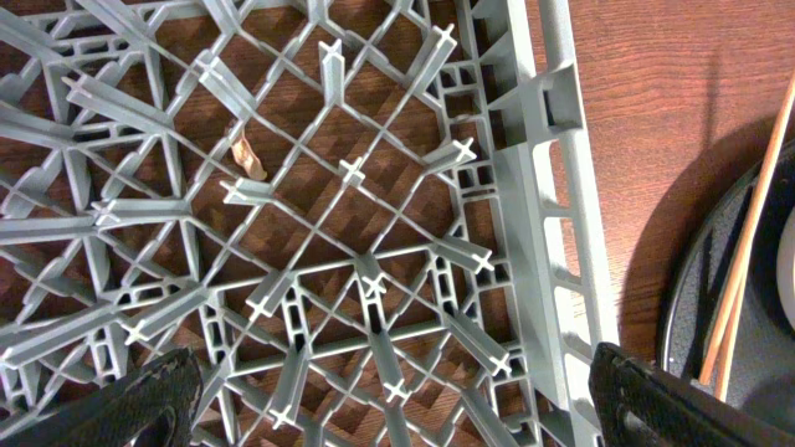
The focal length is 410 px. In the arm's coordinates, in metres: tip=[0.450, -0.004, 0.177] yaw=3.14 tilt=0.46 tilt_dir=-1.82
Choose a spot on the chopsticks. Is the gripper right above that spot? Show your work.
Chopsticks: pixel (749, 230)
Spot straight below the gripper: (368, 282)
Offset right in the picture ≈ 0.282 m
Offset up in the picture ≈ 0.029 m
Picture right, in the arm's axes = (cos(yaw), sin(yaw)) = (cos(3.14), sin(3.14)) = (-1.000, 0.002)
Picture up, in the arm's axes = (-sin(yaw), cos(yaw)) = (-0.002, -1.000)
Move = offset right × picture right + offset up × picture up = 0.282 × (-1.000, 0.002) + 0.029 × (-0.002, -1.000) = (-0.282, -0.028) m
Goal = tip + move = (0.450, -0.004) + (-0.282, -0.028) = (0.168, -0.032) m
Distance to move = √((-0.282)² + (-0.028)²) = 0.283 m
Lined up (within 0.02 m)? 0.283 ≥ 0.02, so no
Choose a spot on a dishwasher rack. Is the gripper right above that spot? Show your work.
Dishwasher rack: pixel (545, 186)
Spot straight below the gripper: (368, 282)
Offset right in the picture ≈ 0.098 m
Offset up in the picture ≈ 0.054 m
Picture right, in the arm's axes = (cos(yaw), sin(yaw)) = (cos(3.14), sin(3.14)) = (-1.000, 0.002)
Picture up, in the arm's axes = (-sin(yaw), cos(yaw)) = (-0.002, -1.000)
Move = offset right × picture right + offset up × picture up = 0.098 × (-1.000, 0.002) + 0.054 × (-0.002, -1.000) = (-0.098, -0.054) m
Goal = tip + move = (0.450, -0.004) + (-0.098, -0.054) = (0.352, -0.058) m
Distance to move = √((-0.098)² + (-0.054)²) = 0.112 m
Lined up (within 0.02 m)? 0.112 ≥ 0.02, so no
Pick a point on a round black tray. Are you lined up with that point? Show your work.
Round black tray: pixel (692, 324)
Spot straight below the gripper: (368, 282)
Offset right in the picture ≈ 0.252 m
Offset up in the picture ≈ -0.044 m
Picture right, in the arm's axes = (cos(yaw), sin(yaw)) = (cos(3.14), sin(3.14)) = (-1.000, 0.002)
Picture up, in the arm's axes = (-sin(yaw), cos(yaw)) = (-0.002, -1.000)
Move = offset right × picture right + offset up × picture up = 0.252 × (-1.000, 0.002) + (-0.044) × (-0.002, -1.000) = (-0.252, 0.045) m
Goal = tip + move = (0.450, -0.004) + (-0.252, 0.045) = (0.198, 0.041) m
Distance to move = √((-0.252)² + 0.045²) = 0.256 m
Lined up (within 0.02 m)? 0.256 ≥ 0.02, so no
